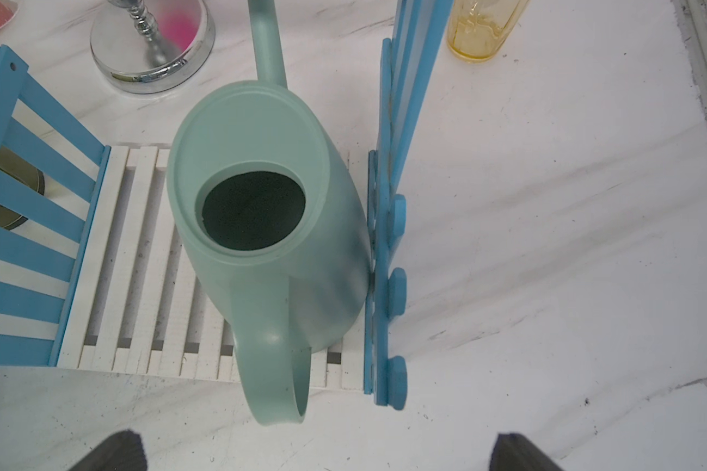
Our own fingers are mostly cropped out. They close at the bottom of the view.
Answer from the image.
Prompt: What lateral offset do the fingertips have to make up to be aligned with the pale mint can at x=318, y=268?
Response: 3 mm to the left

Prompt: Report the depth value at the pale mint can at x=318, y=268.
Response: about 188 mm

